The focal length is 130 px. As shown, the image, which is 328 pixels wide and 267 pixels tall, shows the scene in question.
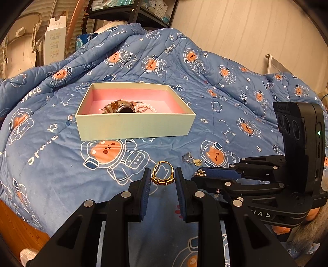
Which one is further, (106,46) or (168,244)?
(106,46)

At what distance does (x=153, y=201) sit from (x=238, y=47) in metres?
1.567

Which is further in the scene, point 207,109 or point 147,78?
point 147,78

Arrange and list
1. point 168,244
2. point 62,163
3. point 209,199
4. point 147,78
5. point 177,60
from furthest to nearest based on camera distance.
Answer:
point 177,60, point 147,78, point 62,163, point 168,244, point 209,199

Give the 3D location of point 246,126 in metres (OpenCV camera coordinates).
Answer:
(0.288, -0.040, 0.368)

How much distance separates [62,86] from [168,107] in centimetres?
35.0

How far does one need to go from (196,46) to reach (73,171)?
68.0 cm

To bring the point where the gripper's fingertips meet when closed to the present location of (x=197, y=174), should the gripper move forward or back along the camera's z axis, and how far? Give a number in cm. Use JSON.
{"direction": "forward", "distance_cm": 2.9}

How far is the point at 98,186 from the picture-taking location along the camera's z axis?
12.8 centimetres

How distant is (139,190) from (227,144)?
255mm

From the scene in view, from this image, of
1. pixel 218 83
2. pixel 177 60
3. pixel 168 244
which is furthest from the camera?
pixel 218 83

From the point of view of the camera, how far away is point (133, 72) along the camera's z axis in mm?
413

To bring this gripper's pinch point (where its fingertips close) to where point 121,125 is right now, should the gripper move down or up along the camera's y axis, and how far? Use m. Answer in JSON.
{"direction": "up", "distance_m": 0.054}

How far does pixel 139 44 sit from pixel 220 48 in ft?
3.792

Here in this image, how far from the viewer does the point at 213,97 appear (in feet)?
1.628

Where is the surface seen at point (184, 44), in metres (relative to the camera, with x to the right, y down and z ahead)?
(0.090, -0.419, 0.440)

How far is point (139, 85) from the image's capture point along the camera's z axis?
11.56 inches

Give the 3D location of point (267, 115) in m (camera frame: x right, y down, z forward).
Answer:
(0.554, -0.122, 0.496)

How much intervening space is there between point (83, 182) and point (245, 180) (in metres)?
0.249

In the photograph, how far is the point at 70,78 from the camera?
28.3cm

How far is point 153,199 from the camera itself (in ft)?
0.449

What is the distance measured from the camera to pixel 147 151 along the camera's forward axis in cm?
19.2

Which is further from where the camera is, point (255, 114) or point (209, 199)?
point (255, 114)

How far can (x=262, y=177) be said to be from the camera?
0.123m

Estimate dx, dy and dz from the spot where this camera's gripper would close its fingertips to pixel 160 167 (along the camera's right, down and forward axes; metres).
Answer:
(-0.005, 0.007, 0.047)

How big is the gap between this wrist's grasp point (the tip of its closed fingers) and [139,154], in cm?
6.4

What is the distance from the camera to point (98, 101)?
0.913 feet
